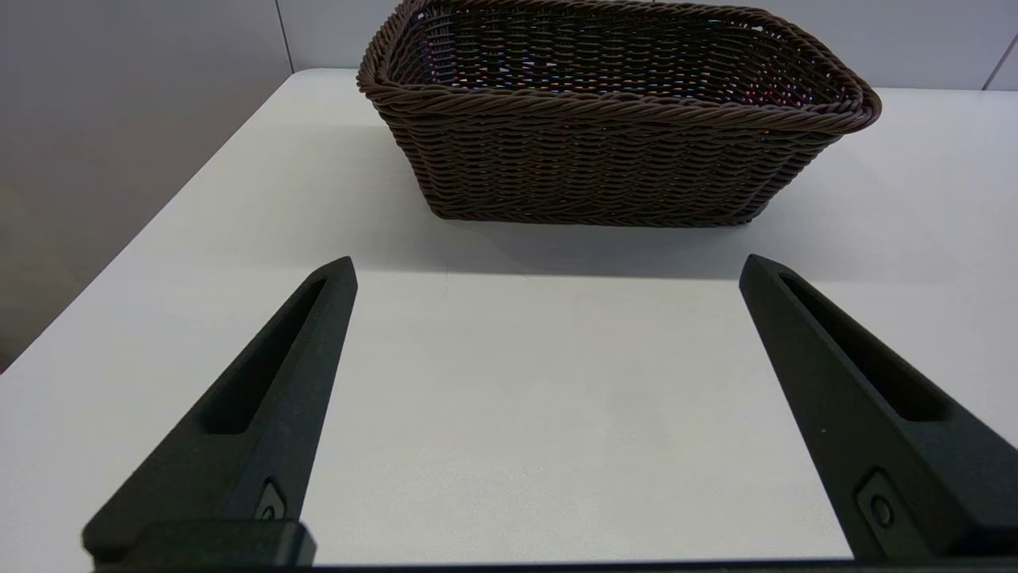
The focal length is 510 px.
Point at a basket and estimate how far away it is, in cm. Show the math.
Pixel: (595, 112)
Edges: (374, 106), (875, 120)
Size in the image = √((875 - 374)² + (120 - 106)²) = 501 px
Physical size ≈ 26.8 cm
Depth = focal length · physical size / size in the image = 510 · 26.8 / 501 = 27.3 cm
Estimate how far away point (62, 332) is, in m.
0.269
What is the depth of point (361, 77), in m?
0.281
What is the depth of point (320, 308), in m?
0.099
